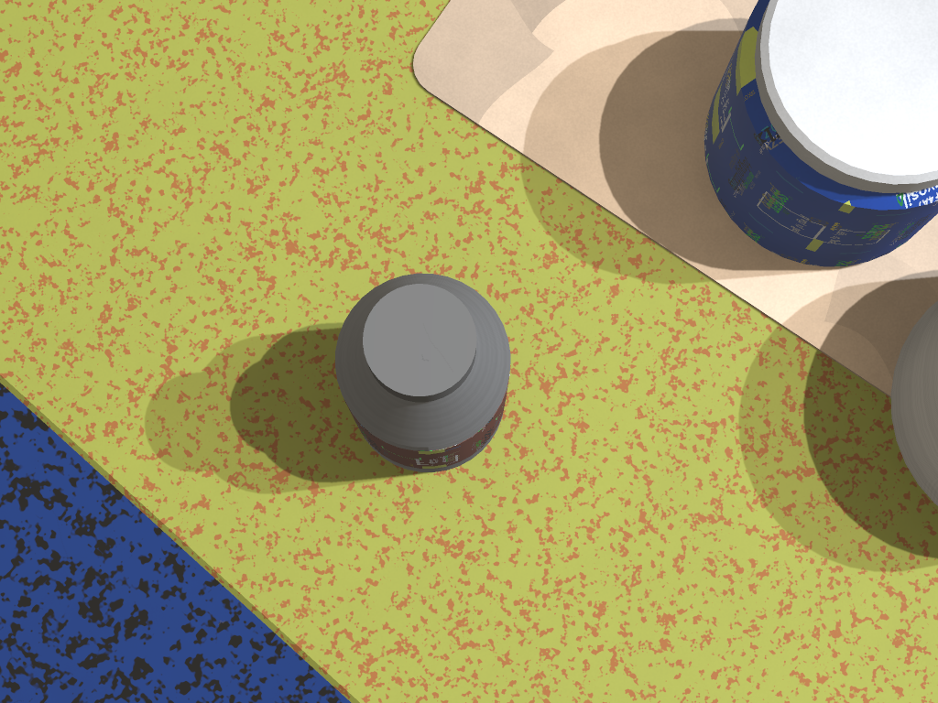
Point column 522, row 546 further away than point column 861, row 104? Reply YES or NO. YES.
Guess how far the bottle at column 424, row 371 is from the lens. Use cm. About 52.7 centimetres.
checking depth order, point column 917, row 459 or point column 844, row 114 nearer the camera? Point column 844, row 114.
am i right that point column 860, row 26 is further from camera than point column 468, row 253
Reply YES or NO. NO.
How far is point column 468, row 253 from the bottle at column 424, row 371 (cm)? About 13.5 centimetres.
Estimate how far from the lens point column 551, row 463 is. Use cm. About 64.6 centimetres.
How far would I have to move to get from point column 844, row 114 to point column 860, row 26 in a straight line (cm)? About 2.5 centimetres.
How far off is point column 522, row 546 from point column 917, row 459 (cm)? About 12.7 centimetres.
